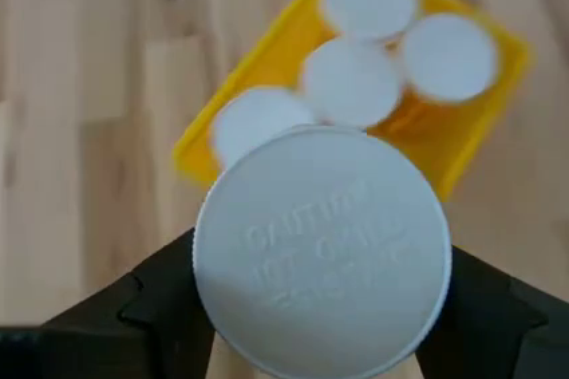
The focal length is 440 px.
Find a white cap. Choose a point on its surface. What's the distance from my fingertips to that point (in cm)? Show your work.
Where the fingertips would meet: pixel (313, 244), depth ≈ 11.0 cm
White cap: pixel (321, 251), depth ≈ 7.6 cm
Ahead = object depth − fingertip depth = 7.6 − 11.0 = -3.4 cm
Right of the fingertips ≈ -0.2 cm
Down from the fingertips ≈ -0.5 cm
Distance = √(ahead² + right² + down²) = √((-3.4)² + (-0.2)² + (-0.5)²) = 3.4 cm
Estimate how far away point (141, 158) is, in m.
0.25
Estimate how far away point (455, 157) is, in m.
0.20
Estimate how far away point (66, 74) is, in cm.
26.8
